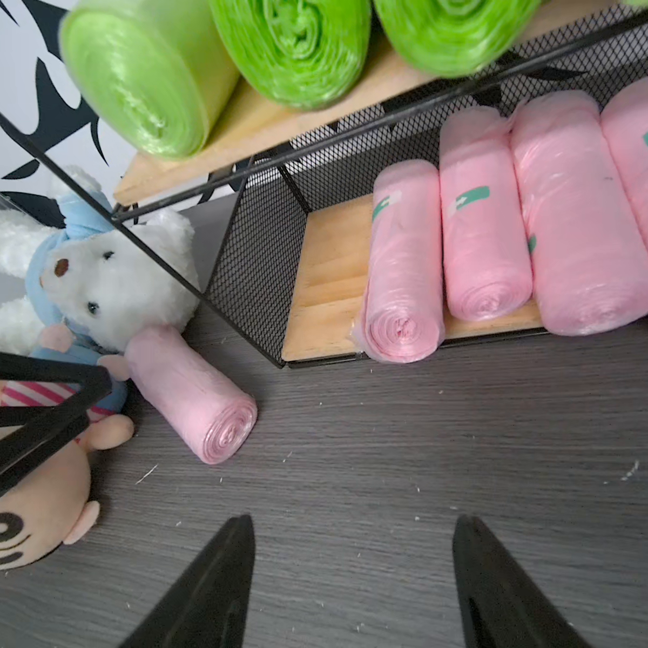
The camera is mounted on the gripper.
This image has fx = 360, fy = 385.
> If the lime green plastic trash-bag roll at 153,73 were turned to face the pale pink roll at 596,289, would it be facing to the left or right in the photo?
right
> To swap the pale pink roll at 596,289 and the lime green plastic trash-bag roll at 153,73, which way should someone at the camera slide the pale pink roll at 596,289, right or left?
left
